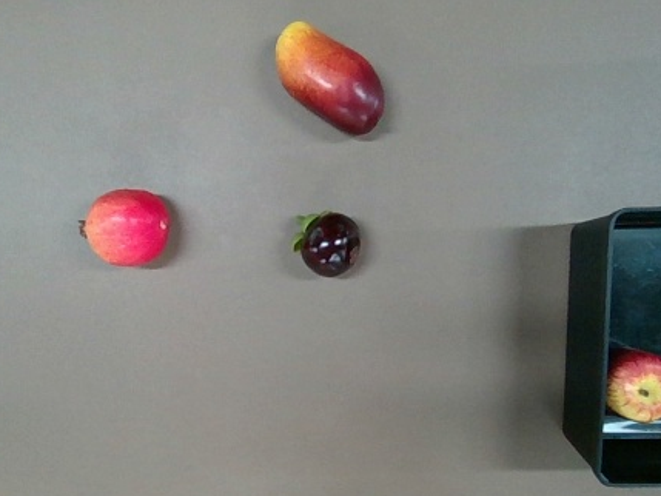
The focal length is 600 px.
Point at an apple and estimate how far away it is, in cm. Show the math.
Location: (643, 379)
Edge pixels: (644, 351), (644, 421)
Span in the image = 421 - 351 = 70 px
True span ~ 6.4 cm
Depth = focal length * true span / span in the image = 600 * 6.4 / 70 = 54.9 cm
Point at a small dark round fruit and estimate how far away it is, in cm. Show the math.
Location: (332, 237)
Edge pixels: (329, 213), (329, 276)
Span in the image = 276 - 213 = 63 px
True span ~ 6.0 cm
Depth = focal length * true span / span in the image = 600 * 6.0 / 63 = 57.1 cm
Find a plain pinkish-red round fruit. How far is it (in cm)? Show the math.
Location: (127, 225)
Edge pixels: (80, 227), (168, 227)
Span in the image = 168 - 80 = 88 px
True span ~ 8.3 cm
Depth = focal length * true span / span in the image = 600 * 8.3 / 88 = 56.6 cm
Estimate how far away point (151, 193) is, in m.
0.584
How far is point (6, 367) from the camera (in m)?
0.653
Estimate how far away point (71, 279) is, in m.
0.634
